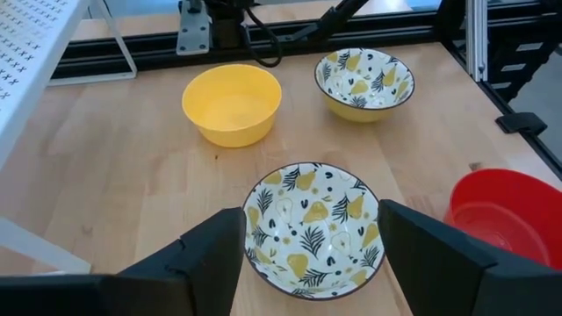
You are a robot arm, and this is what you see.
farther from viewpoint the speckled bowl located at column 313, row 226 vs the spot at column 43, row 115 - The spot at column 43, row 115.
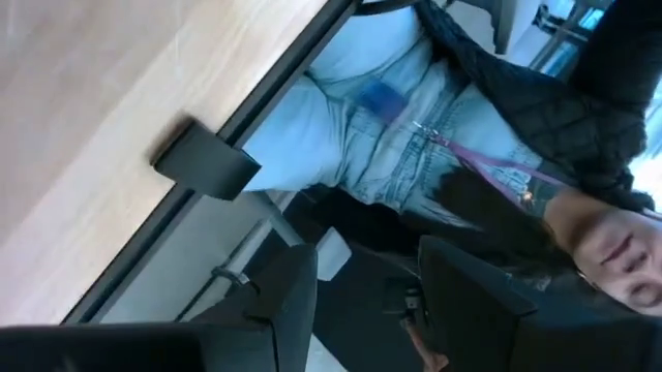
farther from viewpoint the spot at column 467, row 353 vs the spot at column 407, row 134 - The spot at column 407, row 134.
